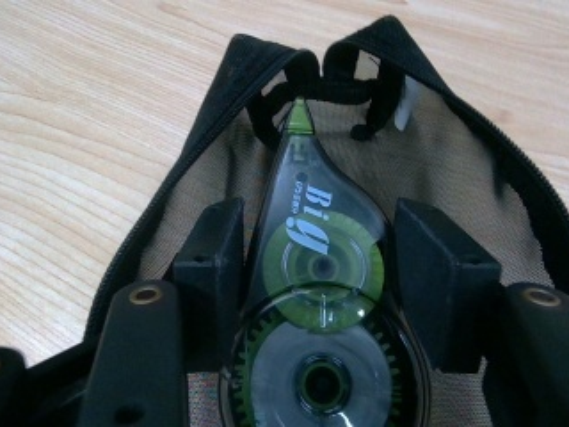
Does the gap between the lens and the spot at column 495, row 296 exceed 100 millimetres? Return a boolean.
=> False
Which is at a greater distance from the camera, the spot at column 79, row 89 or the spot at column 219, row 191? Answer in a sentence.
=> In this photo, of the spot at column 79, row 89 and the spot at column 219, row 191, the more distant one is the spot at column 79, row 89.
Check which of the spot at column 162, row 326 and the spot at column 31, row 356 is farther from the camera. Answer in a sentence.
=> Between the spot at column 31, row 356 and the spot at column 162, row 326, the one that lies farther from the camera is the spot at column 31, row 356.
the spot at column 82, row 157 or the spot at column 116, row 29 nearer to camera
Answer in a sentence.
=> Between the spot at column 116, row 29 and the spot at column 82, row 157, the nearer to the camera turns out to be the spot at column 82, row 157.
What's the spatial distance between the spot at column 219, row 191 and the spot at column 79, row 89? No need to be exact. Answer in a sentence.
=> The vector from the spot at column 219, row 191 to the spot at column 79, row 89 has a length of 111 millimetres.
Please determine how far apart the spot at column 162, row 326 and the spot at column 495, row 296 are. No need to be exact. Answer in a sentence.
=> The direct distance between the spot at column 162, row 326 and the spot at column 495, row 296 works out to 59 millimetres.
